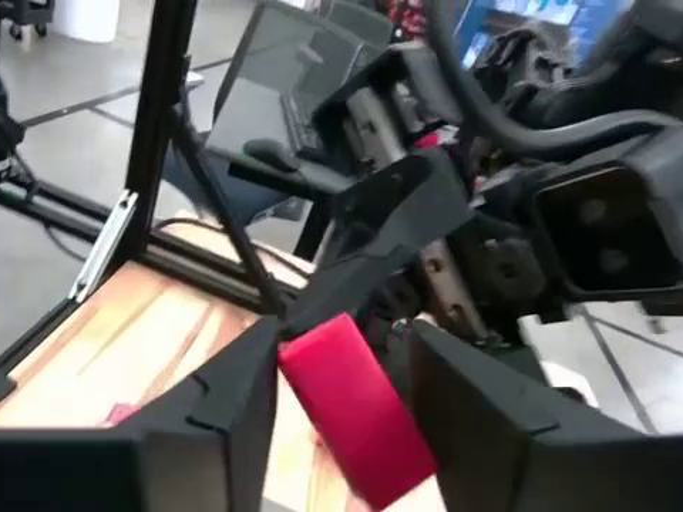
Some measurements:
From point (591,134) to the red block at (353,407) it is 146 millimetres.
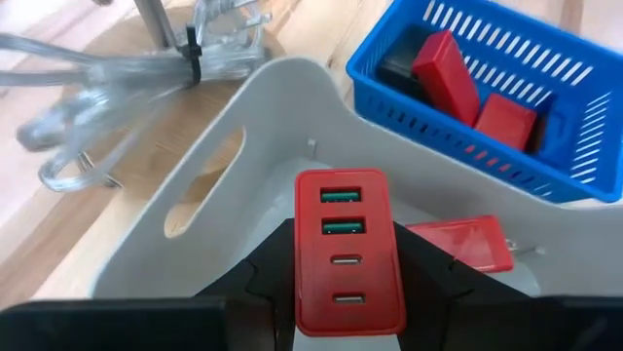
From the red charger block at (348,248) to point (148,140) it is 139 millimetres.
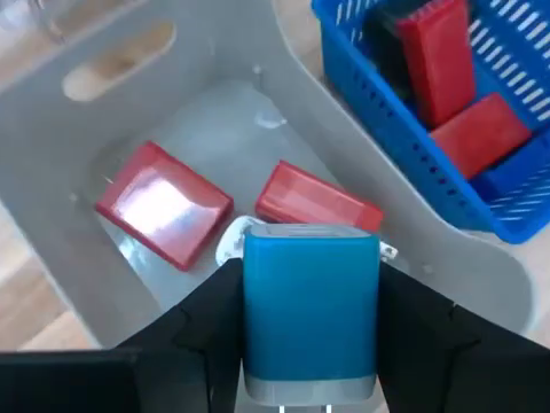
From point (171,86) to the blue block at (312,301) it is 156 millimetres.
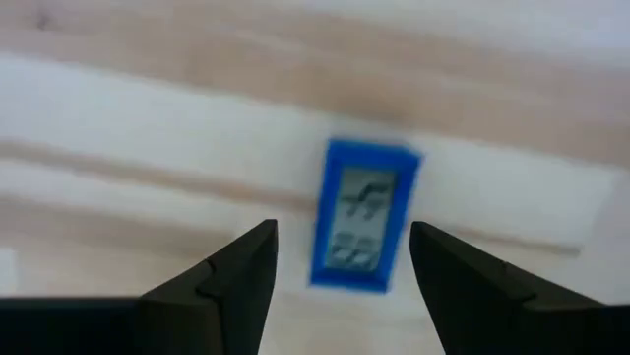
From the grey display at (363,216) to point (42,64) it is 133 millimetres.
